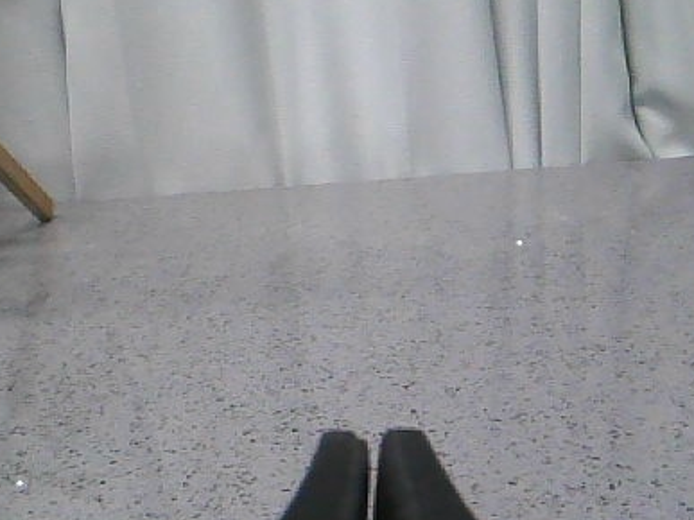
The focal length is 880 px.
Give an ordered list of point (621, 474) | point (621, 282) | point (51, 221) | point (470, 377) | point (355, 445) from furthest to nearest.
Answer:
1. point (51, 221)
2. point (621, 282)
3. point (470, 377)
4. point (621, 474)
5. point (355, 445)

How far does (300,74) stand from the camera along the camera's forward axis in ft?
2.42

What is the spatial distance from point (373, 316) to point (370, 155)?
1.025 ft

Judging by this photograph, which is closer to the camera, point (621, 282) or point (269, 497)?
point (269, 497)

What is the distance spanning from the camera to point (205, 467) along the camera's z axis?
1.109 ft

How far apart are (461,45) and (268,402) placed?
0.43 metres

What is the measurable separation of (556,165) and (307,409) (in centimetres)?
43.6

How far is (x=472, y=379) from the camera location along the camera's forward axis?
0.38m

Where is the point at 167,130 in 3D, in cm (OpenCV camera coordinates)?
(-15.1, -11.0, 74.9)

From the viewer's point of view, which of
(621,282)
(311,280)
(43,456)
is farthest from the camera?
(311,280)

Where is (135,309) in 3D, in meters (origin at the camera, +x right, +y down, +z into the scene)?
(-0.120, 0.028, 0.509)

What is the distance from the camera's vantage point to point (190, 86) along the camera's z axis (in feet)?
2.42

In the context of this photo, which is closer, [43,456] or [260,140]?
[43,456]

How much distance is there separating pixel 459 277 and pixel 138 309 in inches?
7.27

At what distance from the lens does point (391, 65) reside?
0.72 metres

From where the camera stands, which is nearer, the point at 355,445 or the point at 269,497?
the point at 355,445

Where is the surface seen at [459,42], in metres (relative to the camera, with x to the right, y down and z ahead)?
(0.092, -0.177, 0.713)

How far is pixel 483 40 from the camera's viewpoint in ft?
2.35

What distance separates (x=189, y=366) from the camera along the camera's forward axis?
1.395 ft

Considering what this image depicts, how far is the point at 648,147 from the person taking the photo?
29.18 inches

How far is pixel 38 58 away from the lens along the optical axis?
0.73 meters

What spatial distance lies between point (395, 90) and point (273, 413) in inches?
16.38

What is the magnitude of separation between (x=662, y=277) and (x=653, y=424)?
163 millimetres
